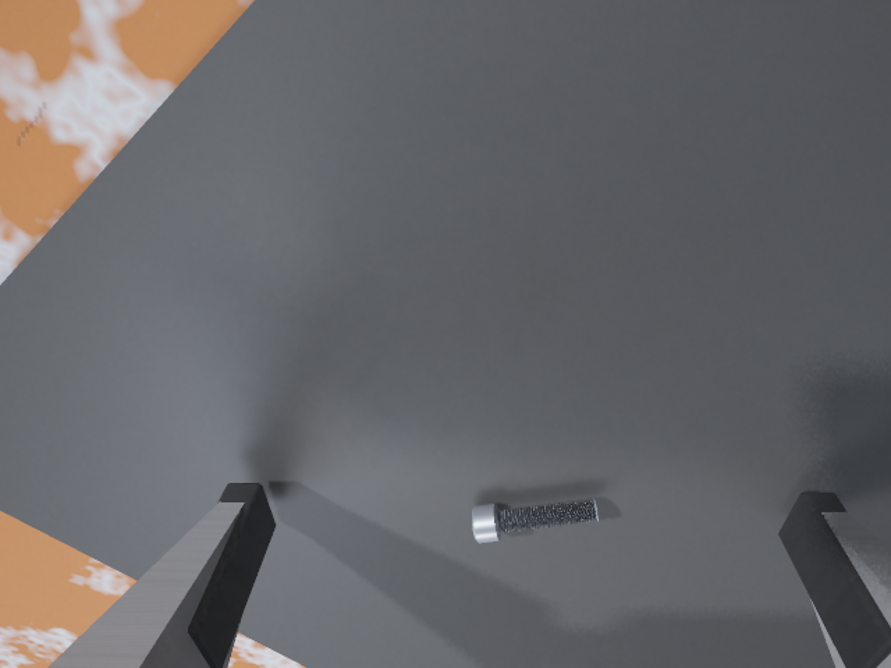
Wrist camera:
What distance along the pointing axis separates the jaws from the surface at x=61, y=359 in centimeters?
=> About 0.5cm.
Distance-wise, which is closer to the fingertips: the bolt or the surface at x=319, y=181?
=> The bolt.
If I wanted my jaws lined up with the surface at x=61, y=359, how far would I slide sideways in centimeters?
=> Left 8.7cm.
